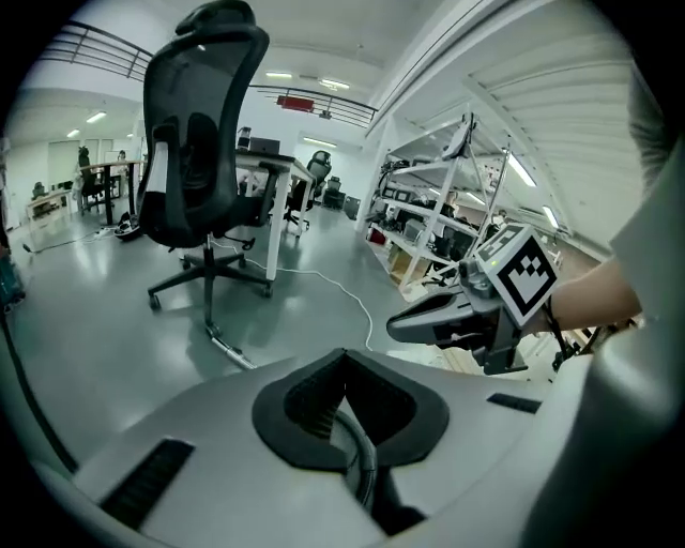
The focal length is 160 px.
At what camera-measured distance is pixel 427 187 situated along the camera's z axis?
229.4 cm

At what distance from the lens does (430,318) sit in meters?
0.153

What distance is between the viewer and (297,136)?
3068mm

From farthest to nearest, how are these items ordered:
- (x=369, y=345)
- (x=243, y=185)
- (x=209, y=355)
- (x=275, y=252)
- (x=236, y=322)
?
(x=243, y=185) > (x=275, y=252) > (x=369, y=345) > (x=236, y=322) > (x=209, y=355)

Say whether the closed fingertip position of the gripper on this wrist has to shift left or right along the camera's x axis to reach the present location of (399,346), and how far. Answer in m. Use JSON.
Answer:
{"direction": "right", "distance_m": 0.304}

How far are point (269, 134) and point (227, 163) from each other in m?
4.059

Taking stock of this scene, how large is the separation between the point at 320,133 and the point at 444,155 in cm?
510.9

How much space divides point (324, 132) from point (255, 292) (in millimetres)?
5788

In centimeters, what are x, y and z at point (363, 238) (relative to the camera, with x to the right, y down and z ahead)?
(38.8, -62.4, 302.8)

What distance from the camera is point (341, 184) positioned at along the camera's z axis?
19.454 feet

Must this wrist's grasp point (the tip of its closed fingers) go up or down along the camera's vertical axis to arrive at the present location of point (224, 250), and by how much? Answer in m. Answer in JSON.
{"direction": "up", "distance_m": 0.220}

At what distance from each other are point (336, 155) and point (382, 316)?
6332 millimetres

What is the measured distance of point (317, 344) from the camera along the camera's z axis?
2.327 ft

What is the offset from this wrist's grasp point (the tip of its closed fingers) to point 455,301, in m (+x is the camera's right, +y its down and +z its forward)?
(0.115, -0.020, 0.045)

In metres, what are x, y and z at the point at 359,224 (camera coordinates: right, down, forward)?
(0.337, -0.980, 3.308)

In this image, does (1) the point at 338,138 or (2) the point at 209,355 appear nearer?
(2) the point at 209,355

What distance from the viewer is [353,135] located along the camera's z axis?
4.450 meters

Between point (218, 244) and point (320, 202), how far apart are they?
5372 millimetres

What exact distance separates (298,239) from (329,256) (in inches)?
20.35

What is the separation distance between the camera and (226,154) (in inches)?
14.26

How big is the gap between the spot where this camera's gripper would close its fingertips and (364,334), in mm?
798

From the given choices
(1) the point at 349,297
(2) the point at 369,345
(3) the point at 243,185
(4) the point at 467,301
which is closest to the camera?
(4) the point at 467,301

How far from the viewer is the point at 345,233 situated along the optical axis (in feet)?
9.509

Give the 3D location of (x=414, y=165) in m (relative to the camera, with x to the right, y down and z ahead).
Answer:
(0.901, -1.328, 1.723)

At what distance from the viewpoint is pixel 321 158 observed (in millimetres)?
1752

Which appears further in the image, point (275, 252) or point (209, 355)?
point (275, 252)

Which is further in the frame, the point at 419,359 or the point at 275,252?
the point at 275,252
